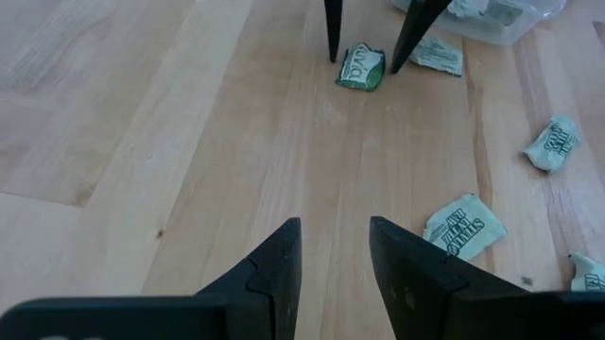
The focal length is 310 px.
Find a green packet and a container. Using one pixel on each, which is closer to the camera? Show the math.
Green packet: at (362, 72), depth ≈ 22.7 cm
Container: at (492, 22), depth ≈ 26.7 cm
Comparison: 22.7 < 26.7
Closer to the camera: green packet
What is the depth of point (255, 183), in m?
0.19
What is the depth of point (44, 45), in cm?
21.5
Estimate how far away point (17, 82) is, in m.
0.20
